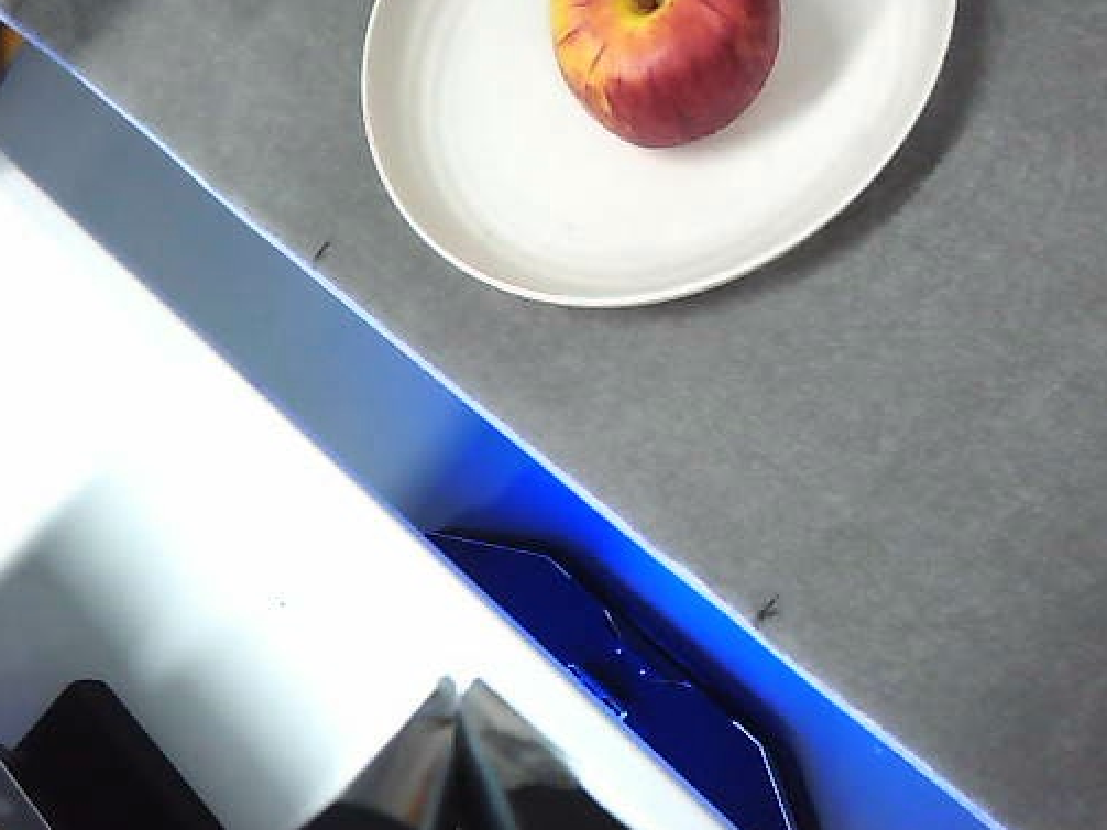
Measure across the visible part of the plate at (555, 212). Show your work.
Actual span ≈ 18.0 cm
Edge pixels: (373, 150), (894, 150)
Apparent span = 894 - 373 = 521 px
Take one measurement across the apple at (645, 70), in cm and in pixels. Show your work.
Actual span ≈ 6.6 cm
Edge pixels: (562, 70), (771, 70)
Apparent span = 771 - 562 = 209 px
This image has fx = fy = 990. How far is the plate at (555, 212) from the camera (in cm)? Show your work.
Depth = focal length * actual span / apparent span = 990 * 18.0 / 521 = 34.2 cm
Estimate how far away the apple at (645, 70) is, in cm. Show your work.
Depth = focal length * actual span / apparent span = 990 * 6.6 / 209 = 31.3 cm
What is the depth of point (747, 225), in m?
0.332
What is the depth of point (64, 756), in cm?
38.5
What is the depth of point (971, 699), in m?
0.292
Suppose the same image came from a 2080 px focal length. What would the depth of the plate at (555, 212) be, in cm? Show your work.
Depth = focal length * actual span / apparent span = 2080 * 18.0 / 521 = 71.9 cm
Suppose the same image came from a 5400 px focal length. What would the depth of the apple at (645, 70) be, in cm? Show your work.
Depth = focal length * actual span / apparent span = 5400 * 6.6 / 209 = 170.5 cm
